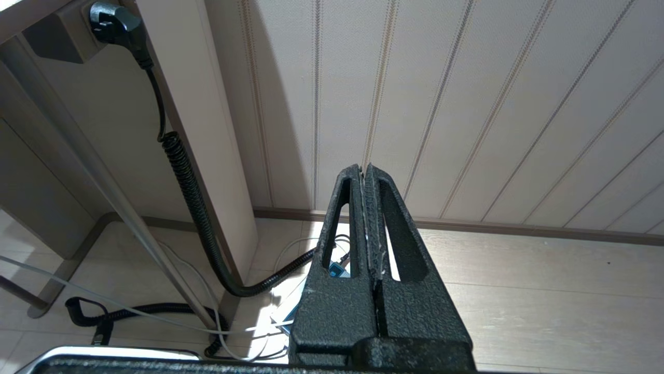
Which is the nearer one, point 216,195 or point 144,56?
point 144,56

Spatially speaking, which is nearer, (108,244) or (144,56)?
(144,56)

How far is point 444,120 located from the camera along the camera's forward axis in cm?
66.6

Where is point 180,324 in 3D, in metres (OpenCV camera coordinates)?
(-0.363, 0.333, 0.802)

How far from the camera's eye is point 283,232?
986mm

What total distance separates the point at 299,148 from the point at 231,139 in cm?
17.3

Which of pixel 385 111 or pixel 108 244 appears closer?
pixel 385 111

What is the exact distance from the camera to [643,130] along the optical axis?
59.9cm

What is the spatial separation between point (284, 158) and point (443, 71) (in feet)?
1.355

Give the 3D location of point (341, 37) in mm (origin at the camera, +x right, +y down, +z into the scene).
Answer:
(18, -255, 573)

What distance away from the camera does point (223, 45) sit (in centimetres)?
60.8

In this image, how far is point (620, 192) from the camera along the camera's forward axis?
725 millimetres

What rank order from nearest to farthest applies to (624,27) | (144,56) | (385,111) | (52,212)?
(144,56) → (624,27) → (385,111) → (52,212)

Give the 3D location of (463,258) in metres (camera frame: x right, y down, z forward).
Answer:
(0.357, 0.195, 0.900)

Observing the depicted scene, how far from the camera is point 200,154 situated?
0.518 metres

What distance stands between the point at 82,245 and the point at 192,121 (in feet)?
2.365

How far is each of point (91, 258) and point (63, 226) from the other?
0.112m

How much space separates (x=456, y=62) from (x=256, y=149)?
48.1 centimetres

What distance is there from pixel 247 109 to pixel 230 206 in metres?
0.211

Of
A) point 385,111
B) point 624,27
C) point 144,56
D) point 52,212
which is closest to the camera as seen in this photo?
point 144,56

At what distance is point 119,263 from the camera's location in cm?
90.9

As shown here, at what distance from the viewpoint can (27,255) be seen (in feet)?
3.008

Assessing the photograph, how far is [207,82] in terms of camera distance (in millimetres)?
538
